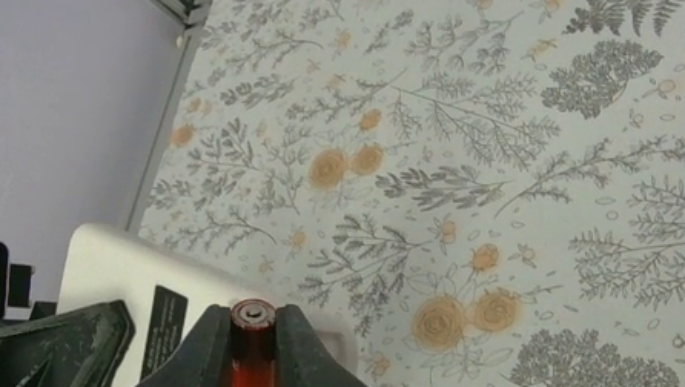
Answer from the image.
Between the spot at pixel (526, 178) and the spot at pixel (612, 301), the one lying at greater depth is the spot at pixel (526, 178).
Measured from the camera, the spot at pixel (593, 364) is 16 inches away.
The depth of the spot at pixel (621, 185) is 17 inches.
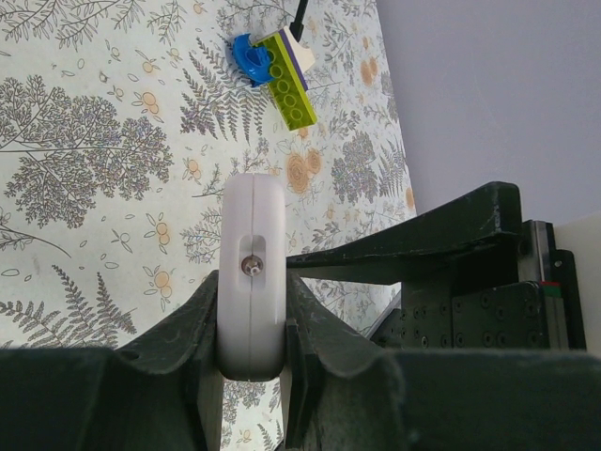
Between the spot at pixel (139, 236) and the spot at pixel (315, 208), the one lying at greater depth is the spot at pixel (315, 208).
Measured from the camera, the spot at pixel (266, 328) is 4 inches away.
The depth of the spot at pixel (356, 152) is 23 inches.
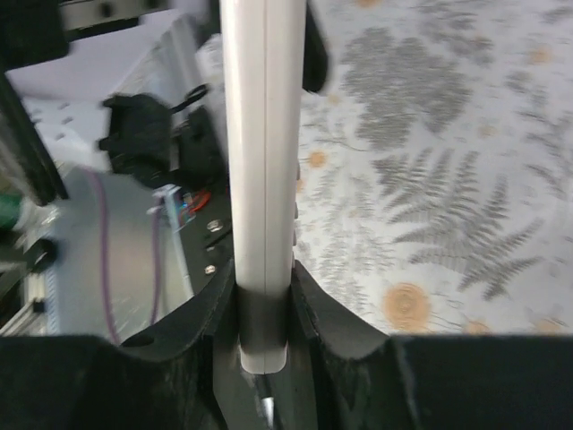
Between the spot at pixel (515, 83) and the spot at pixel (167, 220), the one lying at greater depth is the spot at pixel (167, 220).
Measured from the camera, the spot at pixel (464, 181) is 13 inches away.
The depth of the spot at pixel (563, 227) is 11 inches.
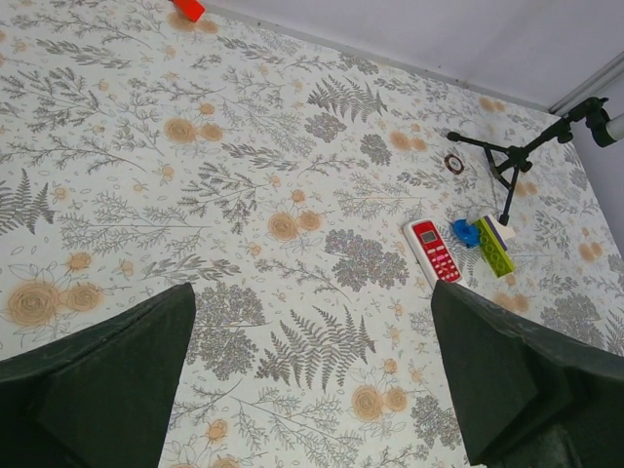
Between the spot at pixel (353, 220) and the spot at pixel (539, 167), the one lying at greater depth is the spot at pixel (539, 167).
Measured from the camera, the spot at pixel (203, 302) is 18 inches away.
The depth of the spot at pixel (81, 310) is 16 inches.
